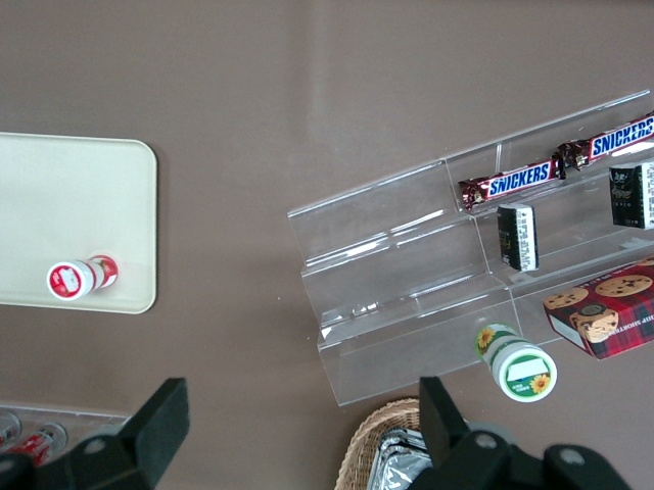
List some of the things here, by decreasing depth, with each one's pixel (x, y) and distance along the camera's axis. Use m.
wicker basket: [356, 467]; 0.600 m
clear plastic organizer: [401, 279]; 0.583 m
silver foil packet: [402, 454]; 0.552 m
chocolate bar: [475, 190]; 0.506 m
black white small box: [516, 223]; 0.448 m
white green sunflower container: [521, 369]; 0.346 m

